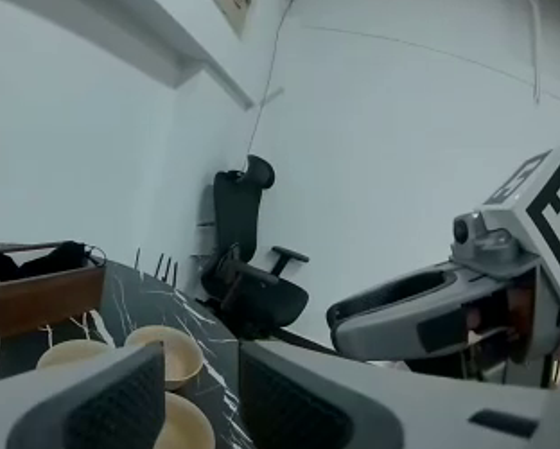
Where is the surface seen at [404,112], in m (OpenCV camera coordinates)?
(0.766, -0.647, 1.565)

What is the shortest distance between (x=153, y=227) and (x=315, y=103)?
3.981 feet

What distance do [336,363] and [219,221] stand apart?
1.310 meters

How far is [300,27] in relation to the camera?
5.229ft

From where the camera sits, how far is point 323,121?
1635 mm

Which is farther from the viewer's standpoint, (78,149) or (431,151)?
(431,151)

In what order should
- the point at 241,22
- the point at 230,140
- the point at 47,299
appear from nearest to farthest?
1. the point at 47,299
2. the point at 241,22
3. the point at 230,140

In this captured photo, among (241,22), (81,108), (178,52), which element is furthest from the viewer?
(241,22)

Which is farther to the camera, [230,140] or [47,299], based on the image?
[230,140]

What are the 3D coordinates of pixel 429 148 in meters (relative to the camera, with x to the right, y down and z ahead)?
(0.896, -0.430, 1.562)

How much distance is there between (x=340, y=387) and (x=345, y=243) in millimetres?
1659

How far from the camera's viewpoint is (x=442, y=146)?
1.549 meters

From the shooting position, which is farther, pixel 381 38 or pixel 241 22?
pixel 381 38

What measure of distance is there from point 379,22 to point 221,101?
1194 millimetres

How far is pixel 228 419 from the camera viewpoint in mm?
330

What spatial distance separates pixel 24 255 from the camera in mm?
336

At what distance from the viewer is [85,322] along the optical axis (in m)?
0.376

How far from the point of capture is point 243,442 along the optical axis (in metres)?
0.301

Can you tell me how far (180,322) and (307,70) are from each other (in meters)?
1.659

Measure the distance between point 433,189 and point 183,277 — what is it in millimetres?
1540

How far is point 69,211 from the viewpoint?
665 mm

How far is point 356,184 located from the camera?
164.5cm

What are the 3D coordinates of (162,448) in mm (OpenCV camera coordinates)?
(-115, 259, 239)
